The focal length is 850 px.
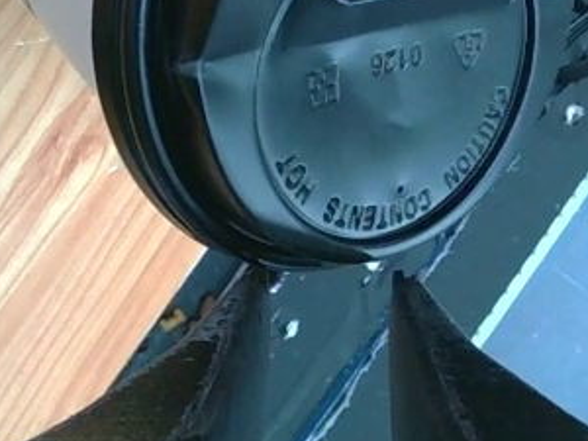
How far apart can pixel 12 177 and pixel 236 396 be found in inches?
6.30

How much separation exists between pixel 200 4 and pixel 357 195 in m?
0.043

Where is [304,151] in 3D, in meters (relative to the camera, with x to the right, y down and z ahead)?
(0.002, -0.011, 0.130)

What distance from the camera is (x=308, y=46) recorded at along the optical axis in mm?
125

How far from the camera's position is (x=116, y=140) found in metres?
0.128

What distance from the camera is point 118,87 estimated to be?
0.120 m

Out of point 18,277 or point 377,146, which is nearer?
point 377,146

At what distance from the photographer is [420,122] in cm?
14.4

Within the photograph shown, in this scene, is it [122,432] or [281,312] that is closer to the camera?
[122,432]

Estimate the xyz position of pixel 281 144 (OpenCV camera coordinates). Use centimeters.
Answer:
(-0.2, -1.1, 12.7)

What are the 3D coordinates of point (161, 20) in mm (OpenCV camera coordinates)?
(-18, -27, 116)

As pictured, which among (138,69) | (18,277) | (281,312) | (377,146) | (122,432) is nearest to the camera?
(122,432)

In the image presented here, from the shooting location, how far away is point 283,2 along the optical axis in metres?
0.116

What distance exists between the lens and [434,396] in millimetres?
90

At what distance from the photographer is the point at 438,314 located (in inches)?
4.71

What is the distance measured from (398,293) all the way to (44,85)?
0.140m

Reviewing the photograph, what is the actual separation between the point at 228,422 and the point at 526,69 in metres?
0.096

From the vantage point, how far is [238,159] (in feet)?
0.402

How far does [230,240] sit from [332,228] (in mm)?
16

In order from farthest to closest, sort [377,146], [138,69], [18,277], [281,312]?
[281,312]
[18,277]
[377,146]
[138,69]

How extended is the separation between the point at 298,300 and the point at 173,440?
24.0cm

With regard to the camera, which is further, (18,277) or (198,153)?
(18,277)

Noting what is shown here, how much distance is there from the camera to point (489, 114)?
0.499ft
